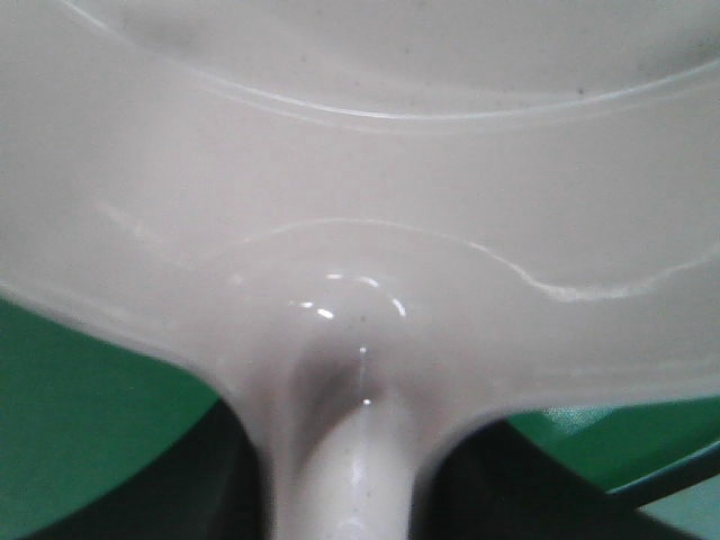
The range from the camera to the surface at (573, 516) is 62 millimetres.
Of the pair the surface at (98, 266) and the surface at (370, 509), the one farther out is the surface at (98, 266).
The surface at (698, 196) has a depth from the camera of 109 millimetres.
The distance between the lens and the surface at (107, 280) is 125 millimetres.
Looking through the camera, the surface at (45, 39) is about 113 millimetres away.
The estimated distance from the surface at (370, 509) to the surface at (107, 280) is 78 millimetres.
